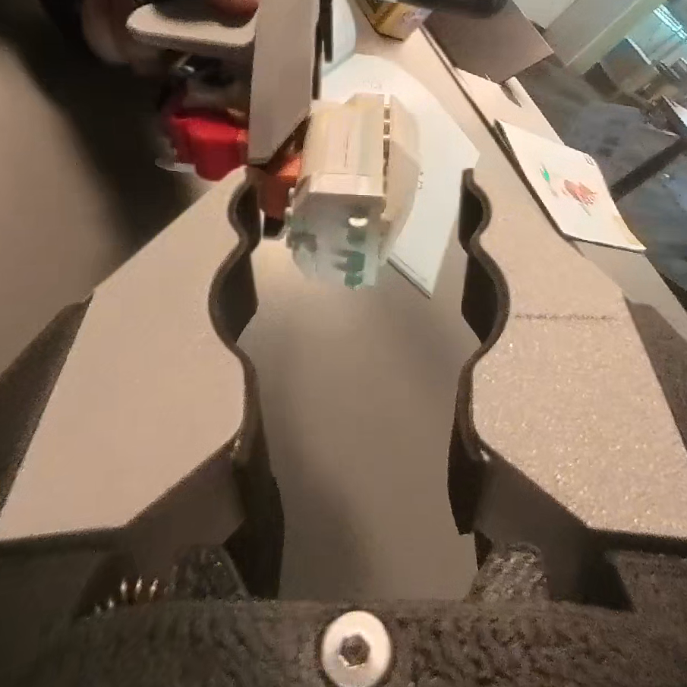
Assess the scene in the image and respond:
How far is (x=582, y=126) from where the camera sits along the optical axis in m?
2.406

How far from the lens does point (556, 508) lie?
0.225 ft

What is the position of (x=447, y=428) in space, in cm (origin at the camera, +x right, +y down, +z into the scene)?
(4.6, 3.2, 27.6)

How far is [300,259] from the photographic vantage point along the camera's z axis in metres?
0.161

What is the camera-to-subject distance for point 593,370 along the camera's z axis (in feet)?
0.272

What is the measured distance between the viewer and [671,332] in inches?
3.44

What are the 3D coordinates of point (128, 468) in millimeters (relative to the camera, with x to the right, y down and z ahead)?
(-24, 13, 74)

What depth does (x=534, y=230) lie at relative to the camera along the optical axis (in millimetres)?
107

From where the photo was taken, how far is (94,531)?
69mm

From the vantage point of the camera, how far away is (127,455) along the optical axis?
0.247 ft

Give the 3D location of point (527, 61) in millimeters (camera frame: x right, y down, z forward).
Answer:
(197, -305, 601)

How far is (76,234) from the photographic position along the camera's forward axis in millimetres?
205
